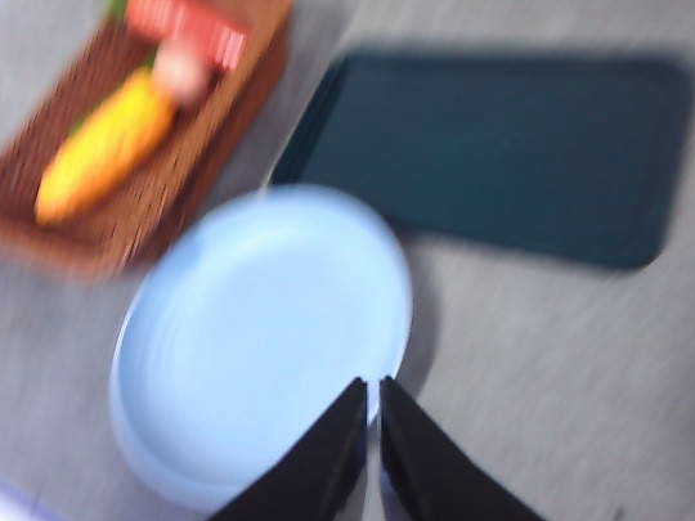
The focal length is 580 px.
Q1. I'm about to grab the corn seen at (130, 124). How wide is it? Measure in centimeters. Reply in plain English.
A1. The width of the corn seen at (130, 124) is 5.3 cm.

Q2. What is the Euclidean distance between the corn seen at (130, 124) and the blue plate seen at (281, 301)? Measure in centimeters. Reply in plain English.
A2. distance from the corn seen at (130, 124) to the blue plate seen at (281, 301) is roughly 21.0 cm

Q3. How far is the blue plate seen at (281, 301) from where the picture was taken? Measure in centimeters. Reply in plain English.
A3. The blue plate seen at (281, 301) appears at a camera distance of 38.5 cm.

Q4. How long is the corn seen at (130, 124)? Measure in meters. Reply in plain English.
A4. A ruler laid along the corn seen at (130, 124) would read about 0.144 m.

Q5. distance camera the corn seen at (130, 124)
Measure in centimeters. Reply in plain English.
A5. Looking through the camera, the corn seen at (130, 124) is about 47.1 cm away.

